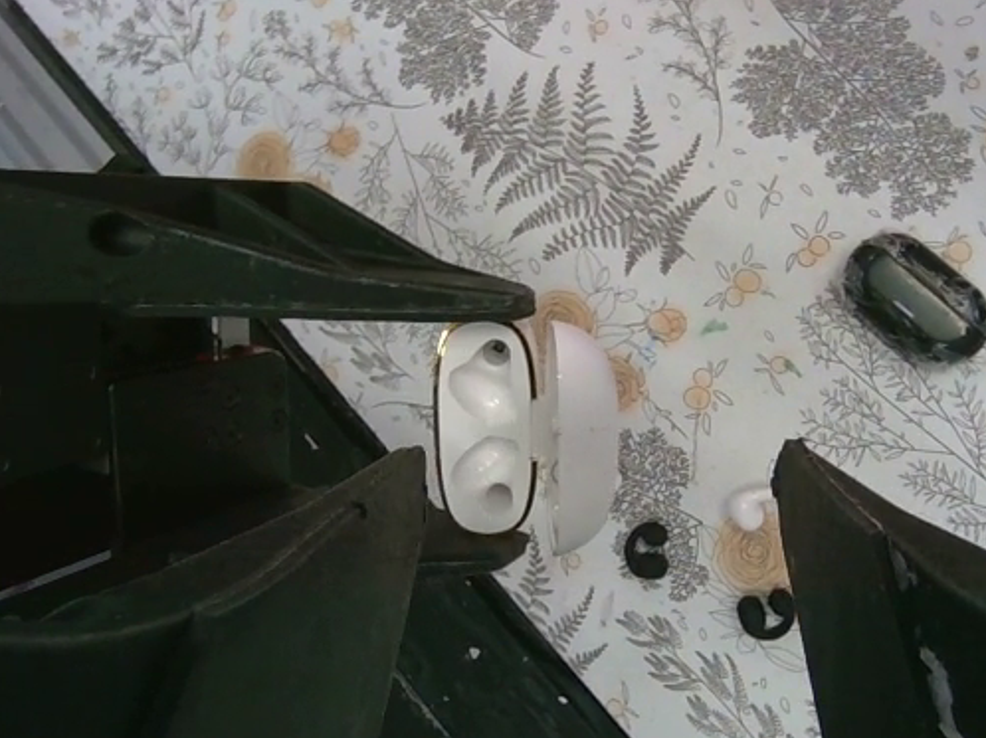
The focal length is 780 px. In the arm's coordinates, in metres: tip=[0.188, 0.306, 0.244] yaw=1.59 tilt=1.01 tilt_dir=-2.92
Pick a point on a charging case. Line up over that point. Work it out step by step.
Charging case: at (525, 450)
Where the gripper would land: (754, 456)
Offset right in the image ~ -0.026 m
Offset up in the image ~ 0.002 m
Image right, in the arm's axes = (cos(yaw), sin(yaw)) = (cos(1.59), sin(1.59)) = (-0.019, 1.000)
Image up, in the arm's axes = (-sin(yaw), cos(yaw)) = (-1.000, -0.019)
Move = offset right * image right + offset up * image up = -0.026 * (-0.019, 1.000) + 0.002 * (-1.000, -0.019) = (-0.002, -0.026) m
New position = tip + move = (0.188, 0.306) + (-0.002, -0.026) = (0.186, 0.280) m
Distance to move = sqrt((-0.002)**2 + (-0.026)**2) = 0.026 m
Already lined up (within 0.02 m)? 0.026 >= 0.02, so no
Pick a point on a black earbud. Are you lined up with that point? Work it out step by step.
Black earbud: at (644, 543)
Where the gripper would land: (754, 456)
Offset right in the image ~ -0.054 m
Offset up in the image ~ -0.042 m
Image right, in the arm's axes = (cos(yaw), sin(yaw)) = (cos(1.59), sin(1.59)) = (-0.019, 1.000)
Image up, in the arm's axes = (-sin(yaw), cos(yaw)) = (-1.000, -0.019)
Move = offset right * image right + offset up * image up = -0.054 * (-0.019, 1.000) + (-0.042) * (-1.000, -0.019) = (0.043, -0.053) m
New position = tip + move = (0.188, 0.306) + (0.043, -0.053) = (0.231, 0.253) m
Distance to move = sqrt(0.043**2 + (-0.053)**2) = 0.068 m
Lined up (within 0.02 m)? 0.068 >= 0.02, so no
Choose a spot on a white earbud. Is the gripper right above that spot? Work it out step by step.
White earbud: at (747, 505)
Where the gripper would land: (754, 456)
Offset right in the image ~ -0.002 m
Offset up in the image ~ -0.022 m
Image right, in the arm's axes = (cos(yaw), sin(yaw)) = (cos(1.59), sin(1.59)) = (-0.019, 1.000)
Image up, in the arm's axes = (-sin(yaw), cos(yaw)) = (-1.000, -0.019)
Move = offset right * image right + offset up * image up = -0.002 * (-0.019, 1.000) + (-0.022) * (-1.000, -0.019) = (0.022, -0.002) m
New position = tip + move = (0.188, 0.306) + (0.022, -0.002) = (0.210, 0.304) m
Distance to move = sqrt(0.022**2 + (-0.002)**2) = 0.022 m
Lined up (within 0.02 m)? 0.022 >= 0.02, so no
